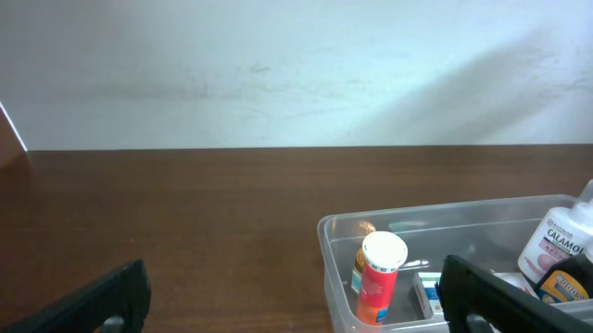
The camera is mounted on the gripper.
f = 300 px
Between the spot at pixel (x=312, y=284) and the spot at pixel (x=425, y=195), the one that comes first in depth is the spot at pixel (x=312, y=284).
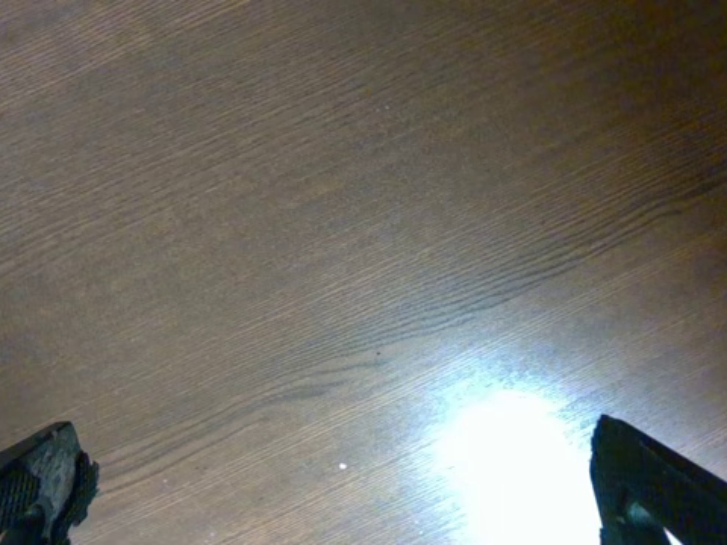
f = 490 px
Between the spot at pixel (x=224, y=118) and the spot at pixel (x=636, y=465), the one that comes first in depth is the spot at pixel (x=636, y=465).
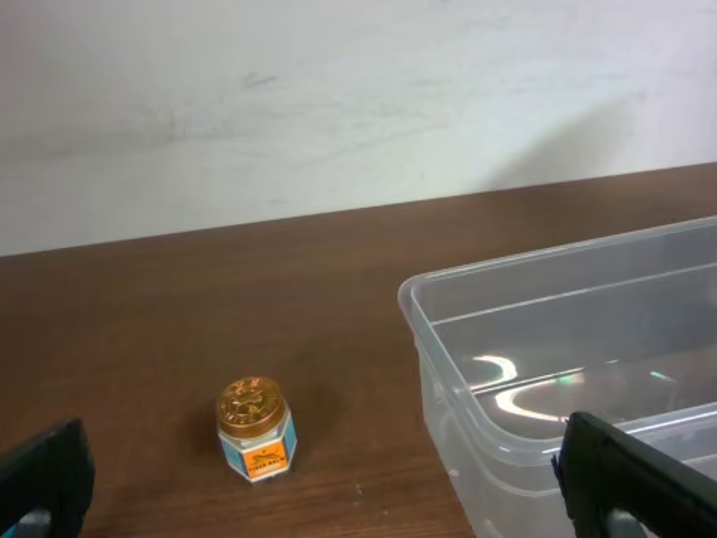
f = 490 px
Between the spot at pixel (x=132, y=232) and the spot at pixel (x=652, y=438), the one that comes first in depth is the spot at pixel (x=652, y=438).
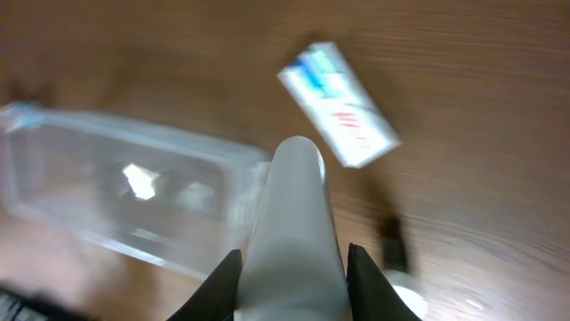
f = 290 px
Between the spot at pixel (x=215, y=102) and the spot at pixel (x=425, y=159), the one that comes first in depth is the spot at pixel (x=425, y=159).
